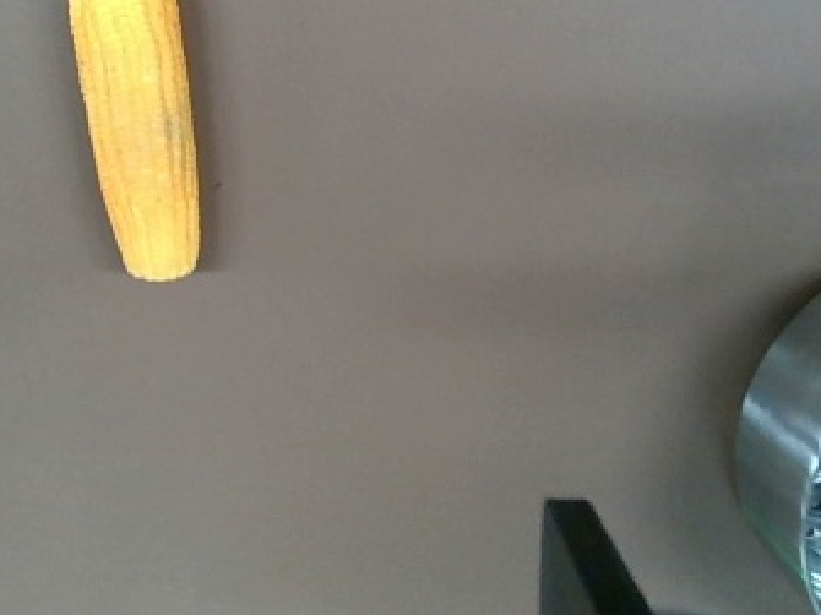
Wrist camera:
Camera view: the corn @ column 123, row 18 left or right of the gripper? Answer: left
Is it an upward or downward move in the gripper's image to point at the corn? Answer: up
